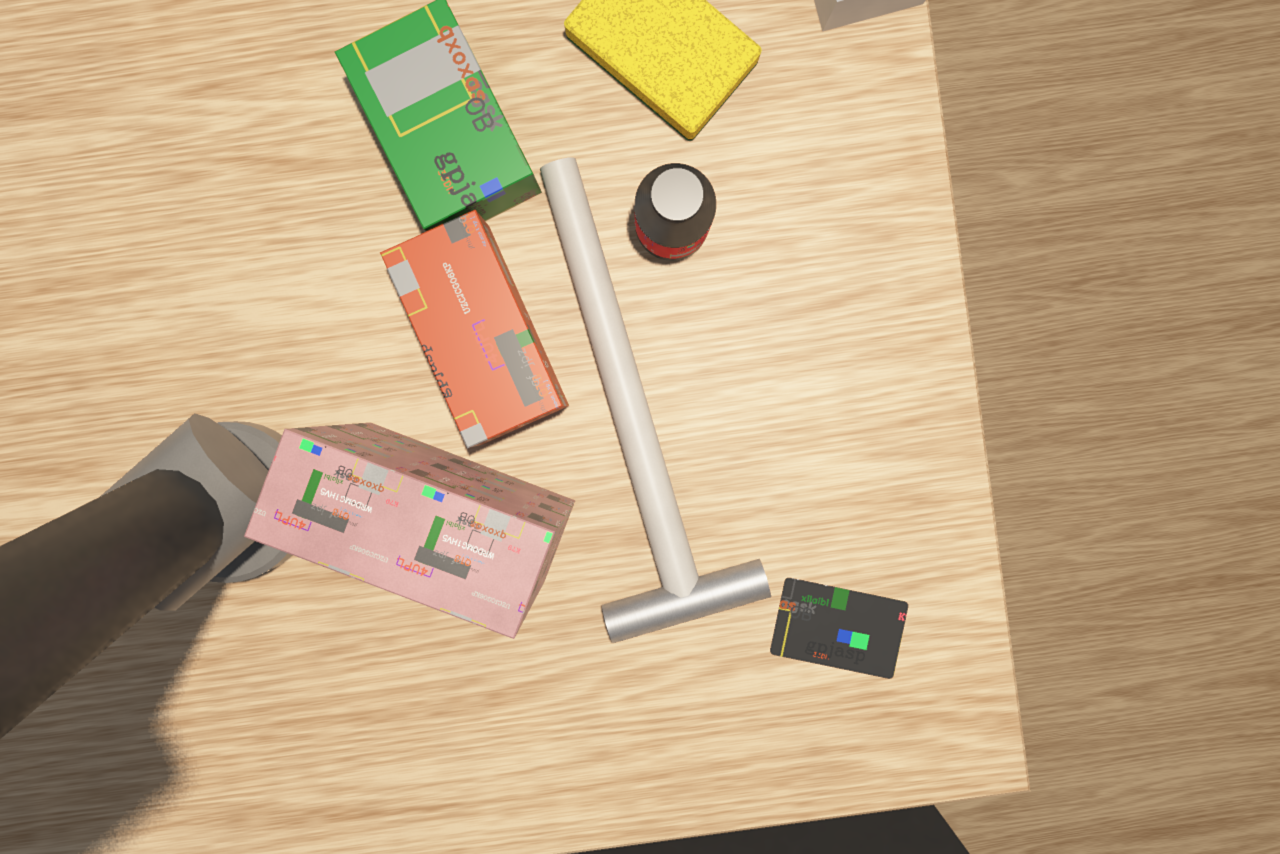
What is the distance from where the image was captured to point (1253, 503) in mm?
1663

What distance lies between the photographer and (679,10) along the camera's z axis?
810 mm

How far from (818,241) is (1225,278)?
1048 mm

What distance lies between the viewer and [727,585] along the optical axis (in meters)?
0.822

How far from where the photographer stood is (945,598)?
2.782ft

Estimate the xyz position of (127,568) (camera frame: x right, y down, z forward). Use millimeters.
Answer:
(-226, 62, 551)

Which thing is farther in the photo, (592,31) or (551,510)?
(592,31)

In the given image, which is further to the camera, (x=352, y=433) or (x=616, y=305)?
(x=616, y=305)

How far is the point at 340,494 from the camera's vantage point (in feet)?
2.099

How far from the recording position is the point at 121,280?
84.4 centimetres

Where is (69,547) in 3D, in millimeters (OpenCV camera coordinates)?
(-238, 50, 520)

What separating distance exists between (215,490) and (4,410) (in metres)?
0.241

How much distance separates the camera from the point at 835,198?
33.18 inches

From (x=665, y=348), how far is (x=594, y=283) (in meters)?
0.068

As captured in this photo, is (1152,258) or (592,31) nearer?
(592,31)

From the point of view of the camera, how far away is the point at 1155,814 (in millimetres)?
1671

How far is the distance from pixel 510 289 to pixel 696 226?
0.121 metres

